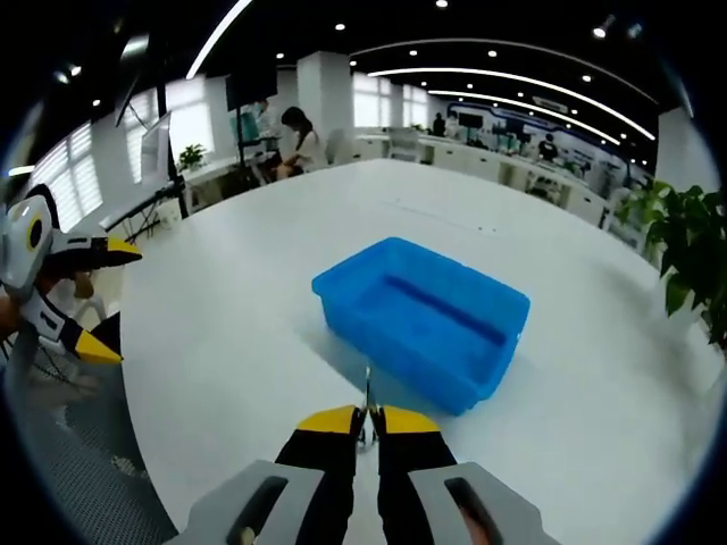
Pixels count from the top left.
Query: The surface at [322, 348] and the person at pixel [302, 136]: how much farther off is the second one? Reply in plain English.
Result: Looks like 157.3 cm.
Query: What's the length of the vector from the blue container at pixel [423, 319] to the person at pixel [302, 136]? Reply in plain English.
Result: approx 219.2 cm
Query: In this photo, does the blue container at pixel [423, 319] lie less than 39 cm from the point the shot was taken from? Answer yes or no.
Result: Yes
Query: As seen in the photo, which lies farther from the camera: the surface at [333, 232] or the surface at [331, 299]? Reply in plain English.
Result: The surface at [333, 232] sits farther back.
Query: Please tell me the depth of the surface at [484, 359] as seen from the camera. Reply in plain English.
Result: Looks like 19.8 cm.
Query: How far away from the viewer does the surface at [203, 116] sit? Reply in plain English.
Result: The depth is 250.9 cm.
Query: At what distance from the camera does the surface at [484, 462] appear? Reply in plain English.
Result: Estimated at 12.7 cm.
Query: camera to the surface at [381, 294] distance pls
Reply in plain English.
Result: 26.7 cm, roughly.
